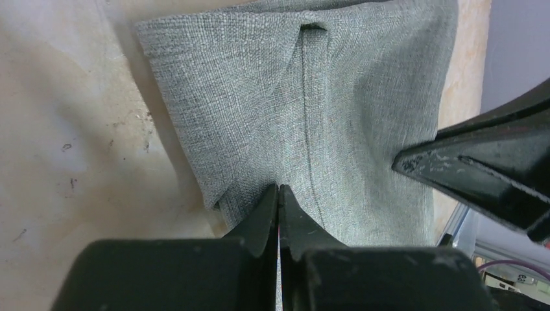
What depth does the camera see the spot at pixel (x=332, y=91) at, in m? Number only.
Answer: 0.161
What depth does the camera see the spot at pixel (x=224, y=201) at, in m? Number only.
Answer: 0.126
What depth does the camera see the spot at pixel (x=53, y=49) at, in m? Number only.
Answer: 0.081
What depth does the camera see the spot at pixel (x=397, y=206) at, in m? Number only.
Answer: 0.196
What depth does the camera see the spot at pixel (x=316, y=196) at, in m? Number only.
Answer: 0.175
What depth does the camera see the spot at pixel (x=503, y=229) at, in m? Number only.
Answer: 0.643
